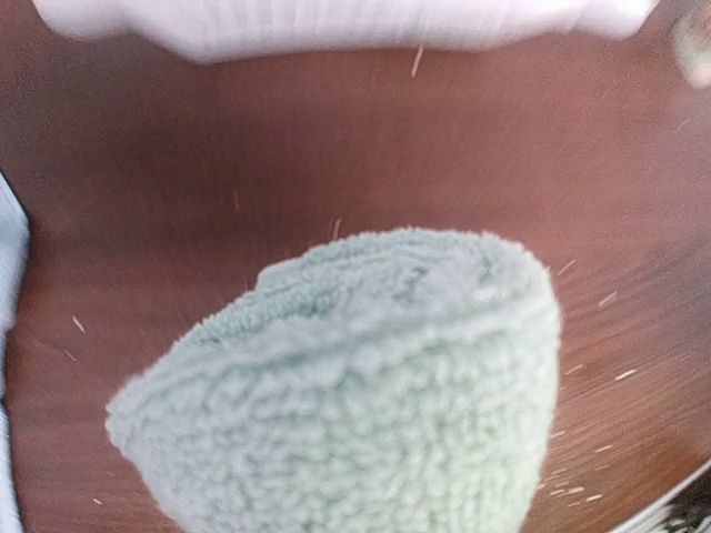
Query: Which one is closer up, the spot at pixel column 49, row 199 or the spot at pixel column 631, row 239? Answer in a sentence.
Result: Between the spot at pixel column 49, row 199 and the spot at pixel column 631, row 239, the lens is nearest to the spot at pixel column 49, row 199.
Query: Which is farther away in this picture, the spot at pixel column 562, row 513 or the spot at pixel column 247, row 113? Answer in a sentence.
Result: Seen from the camera, of the spot at pixel column 562, row 513 and the spot at pixel column 247, row 113 the further one is the spot at pixel column 562, row 513.
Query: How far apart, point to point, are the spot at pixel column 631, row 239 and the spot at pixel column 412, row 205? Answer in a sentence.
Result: Between the spot at pixel column 631, row 239 and the spot at pixel column 412, row 205, the distance is 0.166 m.
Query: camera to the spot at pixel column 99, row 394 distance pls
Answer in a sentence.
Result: The spot at pixel column 99, row 394 appears at a camera distance of 0.170 m.
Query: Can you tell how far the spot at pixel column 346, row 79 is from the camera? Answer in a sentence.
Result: The camera is separated from the spot at pixel column 346, row 79 by 0.178 m.
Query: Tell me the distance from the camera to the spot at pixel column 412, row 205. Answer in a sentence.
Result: The spot at pixel column 412, row 205 has a depth from the camera of 0.190 m.
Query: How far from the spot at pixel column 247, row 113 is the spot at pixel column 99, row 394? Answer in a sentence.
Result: The vector from the spot at pixel column 99, row 394 to the spot at pixel column 247, row 113 has a length of 0.176 m.
